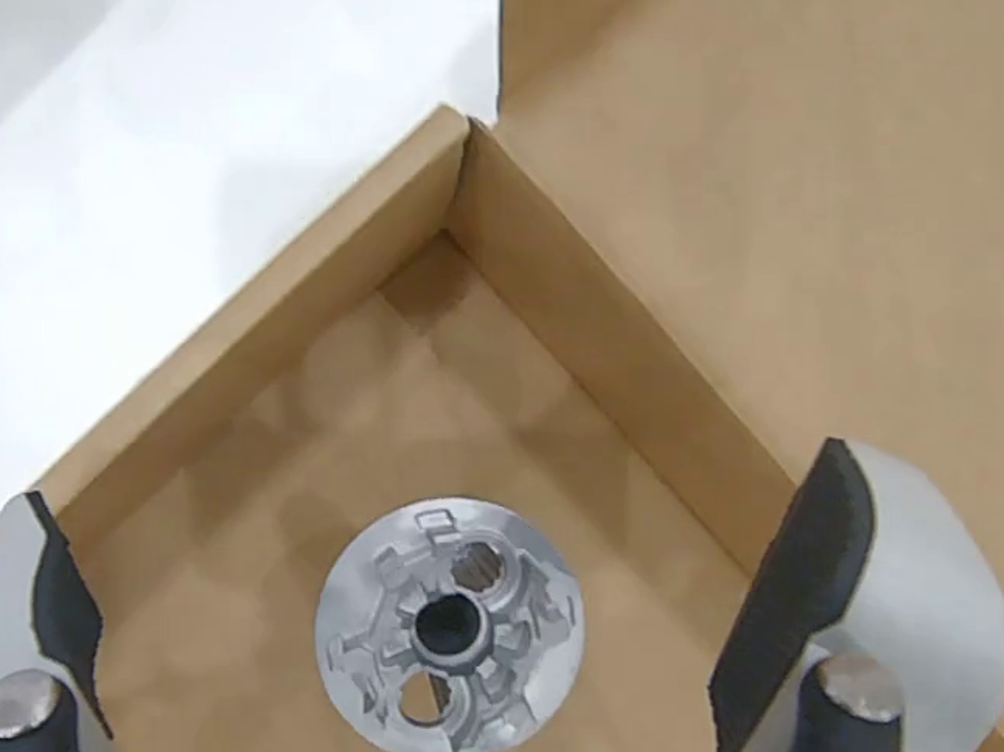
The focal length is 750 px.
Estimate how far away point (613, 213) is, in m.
0.142
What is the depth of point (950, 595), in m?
0.084
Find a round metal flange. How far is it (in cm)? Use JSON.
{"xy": [454, 591], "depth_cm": 15.5}
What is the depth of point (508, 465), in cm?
21.1
